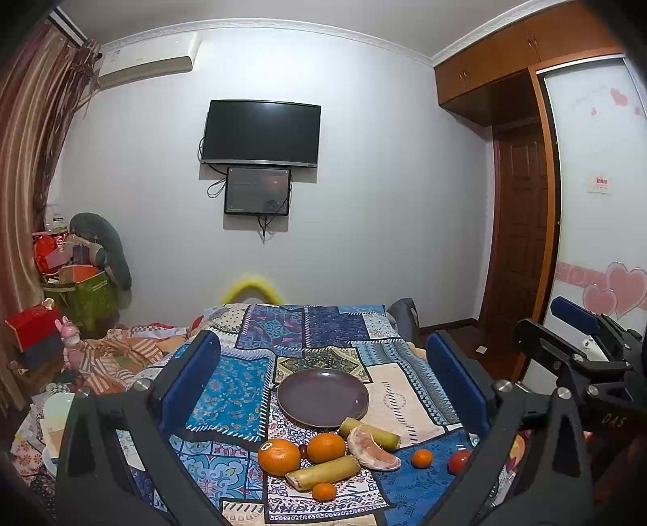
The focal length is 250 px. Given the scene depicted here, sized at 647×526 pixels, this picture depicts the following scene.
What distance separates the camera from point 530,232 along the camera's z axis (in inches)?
60.49

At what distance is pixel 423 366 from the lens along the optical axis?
609mm

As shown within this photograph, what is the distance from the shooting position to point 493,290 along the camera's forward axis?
1943 mm

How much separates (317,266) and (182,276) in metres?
0.91

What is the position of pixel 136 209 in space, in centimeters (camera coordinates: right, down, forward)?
(-124.2, -33.6, 126.9)

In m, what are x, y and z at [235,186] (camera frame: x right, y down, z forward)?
(-0.527, -0.440, 1.369)

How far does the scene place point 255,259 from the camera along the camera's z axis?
5.107ft

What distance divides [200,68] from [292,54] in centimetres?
66.6

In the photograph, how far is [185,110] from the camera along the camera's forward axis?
1.24 m

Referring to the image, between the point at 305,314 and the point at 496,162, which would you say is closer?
the point at 305,314

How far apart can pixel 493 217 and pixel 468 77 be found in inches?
50.62

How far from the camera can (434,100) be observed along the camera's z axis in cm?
168.1

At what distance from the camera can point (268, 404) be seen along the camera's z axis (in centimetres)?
43.3

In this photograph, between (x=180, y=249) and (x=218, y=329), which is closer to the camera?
(x=218, y=329)

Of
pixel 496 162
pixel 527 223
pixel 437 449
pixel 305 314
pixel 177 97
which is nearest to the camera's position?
pixel 437 449

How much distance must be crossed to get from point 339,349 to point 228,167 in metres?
1.22

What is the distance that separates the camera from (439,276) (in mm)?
1970

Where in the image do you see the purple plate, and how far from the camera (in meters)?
[322, 397], 0.490 meters
